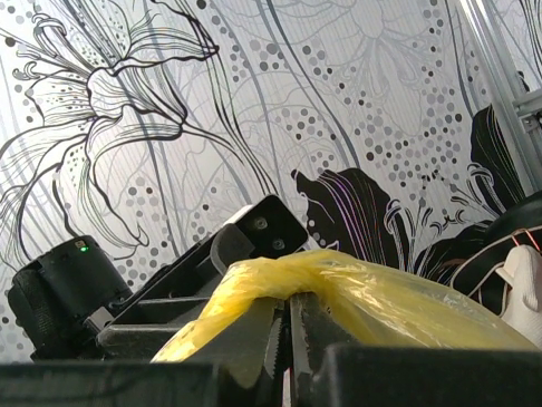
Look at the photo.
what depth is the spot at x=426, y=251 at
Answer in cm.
approx. 76.4 cm
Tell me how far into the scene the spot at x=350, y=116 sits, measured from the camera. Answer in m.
approx. 0.746 m
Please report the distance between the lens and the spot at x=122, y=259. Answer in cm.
approx. 68.8 cm
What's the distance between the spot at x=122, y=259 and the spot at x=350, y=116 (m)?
approx. 0.444 m
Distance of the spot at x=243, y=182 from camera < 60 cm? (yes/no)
no
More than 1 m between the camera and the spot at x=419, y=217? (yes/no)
no
